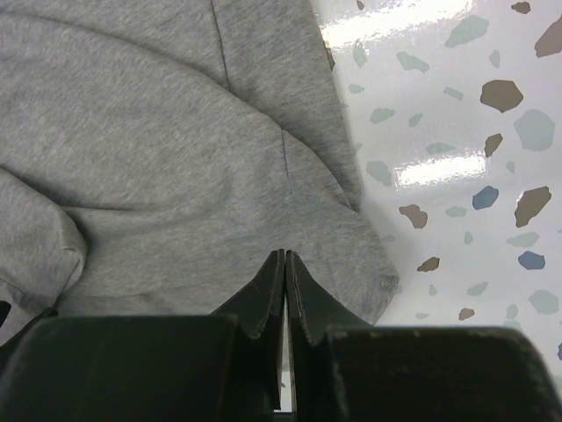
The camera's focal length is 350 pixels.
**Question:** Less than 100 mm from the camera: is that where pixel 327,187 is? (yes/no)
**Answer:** No

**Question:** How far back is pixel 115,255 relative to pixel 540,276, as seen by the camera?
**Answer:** 55 mm

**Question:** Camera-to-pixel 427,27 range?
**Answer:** 179 mm

